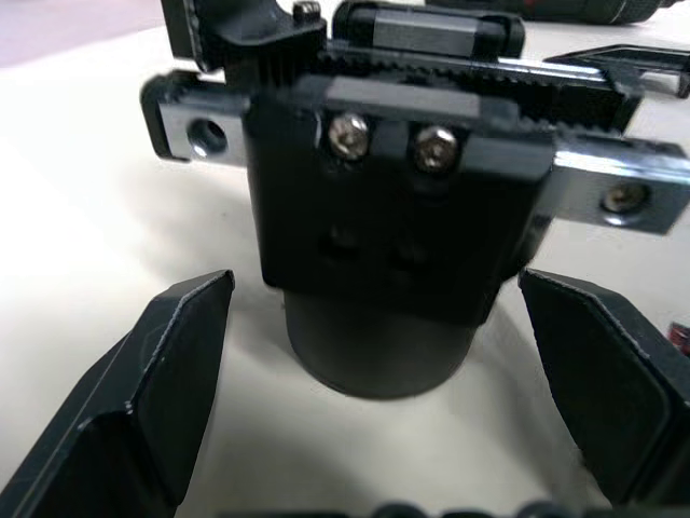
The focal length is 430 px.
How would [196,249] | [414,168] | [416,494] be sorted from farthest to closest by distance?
1. [196,249]
2. [416,494]
3. [414,168]

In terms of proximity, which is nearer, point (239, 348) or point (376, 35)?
point (376, 35)

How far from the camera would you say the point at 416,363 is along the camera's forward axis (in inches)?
3.25

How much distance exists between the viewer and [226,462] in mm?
81

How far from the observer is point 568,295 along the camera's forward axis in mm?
79

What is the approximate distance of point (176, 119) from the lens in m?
0.065

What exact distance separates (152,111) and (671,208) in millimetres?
79

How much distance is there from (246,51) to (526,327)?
8.8 centimetres

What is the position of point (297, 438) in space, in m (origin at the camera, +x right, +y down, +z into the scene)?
(-0.009, 0.036, 0.085)

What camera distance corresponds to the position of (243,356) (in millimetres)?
98

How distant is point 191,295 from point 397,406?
1.91 inches

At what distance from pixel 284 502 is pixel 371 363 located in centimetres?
3.0

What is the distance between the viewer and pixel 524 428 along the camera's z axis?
8.7 cm

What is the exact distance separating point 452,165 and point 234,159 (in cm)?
3.4

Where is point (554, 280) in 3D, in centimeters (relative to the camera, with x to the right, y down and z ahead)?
(4.3, 0.5, 8.6)

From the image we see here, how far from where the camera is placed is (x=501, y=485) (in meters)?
0.078

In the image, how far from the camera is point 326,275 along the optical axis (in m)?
0.065

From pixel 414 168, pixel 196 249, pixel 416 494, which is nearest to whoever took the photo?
pixel 414 168

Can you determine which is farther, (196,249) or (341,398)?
(196,249)

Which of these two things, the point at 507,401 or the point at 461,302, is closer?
the point at 461,302

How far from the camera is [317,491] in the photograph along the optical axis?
0.078m

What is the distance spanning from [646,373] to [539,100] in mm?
43

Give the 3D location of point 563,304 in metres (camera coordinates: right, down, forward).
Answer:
(0.042, 0.009, 0.080)
